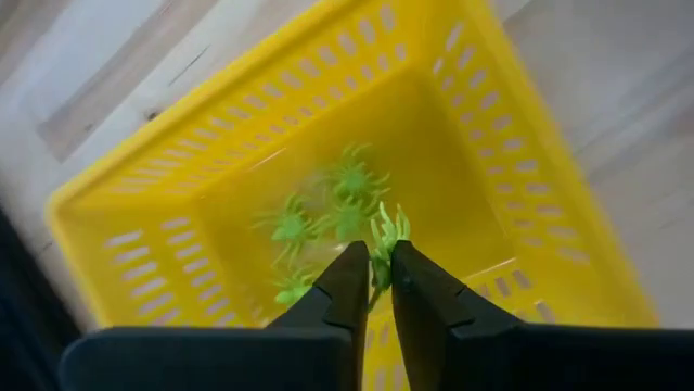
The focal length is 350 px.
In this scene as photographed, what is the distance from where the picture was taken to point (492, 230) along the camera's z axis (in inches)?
5.43

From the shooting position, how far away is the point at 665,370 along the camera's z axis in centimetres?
3.6

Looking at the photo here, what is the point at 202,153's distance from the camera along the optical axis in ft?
0.43

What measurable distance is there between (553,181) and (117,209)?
14.8 centimetres

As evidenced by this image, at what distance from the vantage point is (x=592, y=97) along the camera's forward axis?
4.98 inches

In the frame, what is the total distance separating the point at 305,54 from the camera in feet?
0.34

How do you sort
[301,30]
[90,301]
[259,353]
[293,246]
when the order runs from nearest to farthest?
[259,353] → [301,30] → [90,301] → [293,246]

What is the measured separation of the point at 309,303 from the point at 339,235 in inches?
3.30

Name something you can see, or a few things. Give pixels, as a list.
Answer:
- green spider [386,232]

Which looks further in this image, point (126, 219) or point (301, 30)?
point (126, 219)

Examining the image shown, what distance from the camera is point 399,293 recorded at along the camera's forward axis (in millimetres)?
88

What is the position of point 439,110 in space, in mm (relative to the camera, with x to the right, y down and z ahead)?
(35, -34, 137)

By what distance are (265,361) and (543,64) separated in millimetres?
140

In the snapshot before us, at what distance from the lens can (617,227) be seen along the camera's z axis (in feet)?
0.42

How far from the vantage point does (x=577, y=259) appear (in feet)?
0.31

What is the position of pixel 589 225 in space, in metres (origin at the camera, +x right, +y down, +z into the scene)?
(0.056, 0.006, 0.081)

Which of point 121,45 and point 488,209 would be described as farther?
point 121,45
